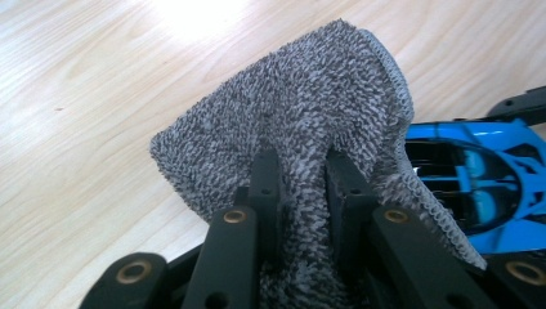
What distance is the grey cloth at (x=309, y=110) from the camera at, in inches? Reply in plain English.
In this image, the depth of the grey cloth at (x=309, y=110) is roughly 3.4in.
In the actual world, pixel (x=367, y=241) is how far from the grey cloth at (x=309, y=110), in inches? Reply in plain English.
Between pixel (x=367, y=241) and the grey cloth at (x=309, y=110), the distance is 1.6in.
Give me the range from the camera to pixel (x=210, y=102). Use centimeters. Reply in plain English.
Pixel (x=210, y=102) is at a depth of 10.1cm.
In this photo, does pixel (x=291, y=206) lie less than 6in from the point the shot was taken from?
yes
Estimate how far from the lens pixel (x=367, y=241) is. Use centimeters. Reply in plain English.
Looking through the camera, pixel (x=367, y=241) is about 6.4cm away.
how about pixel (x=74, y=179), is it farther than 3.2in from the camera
yes
